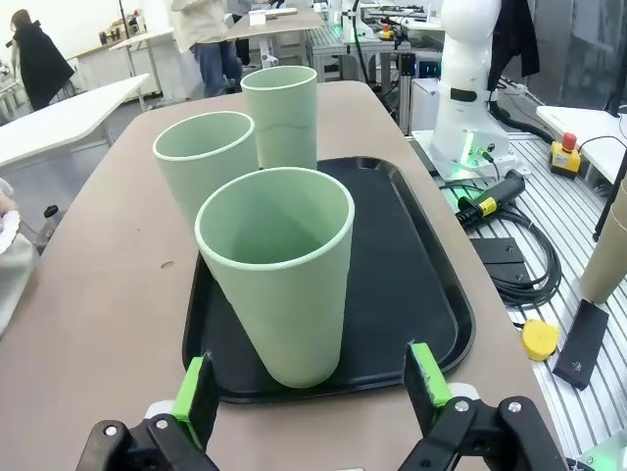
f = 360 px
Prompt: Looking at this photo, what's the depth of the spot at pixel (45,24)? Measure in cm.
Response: It's roughly 297.2 centimeters from the lens.

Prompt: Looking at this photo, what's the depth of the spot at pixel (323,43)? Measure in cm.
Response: It's roughly 195.4 centimeters from the lens.

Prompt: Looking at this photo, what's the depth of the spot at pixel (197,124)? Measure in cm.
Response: It's roughly 30.2 centimeters from the lens.

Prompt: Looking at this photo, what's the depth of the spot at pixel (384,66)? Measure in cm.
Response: It's roughly 235.7 centimeters from the lens.

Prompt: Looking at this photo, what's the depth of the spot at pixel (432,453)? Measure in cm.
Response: It's roughly 7.7 centimeters from the lens.

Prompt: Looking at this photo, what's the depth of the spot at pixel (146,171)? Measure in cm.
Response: It's roughly 56.6 centimeters from the lens.

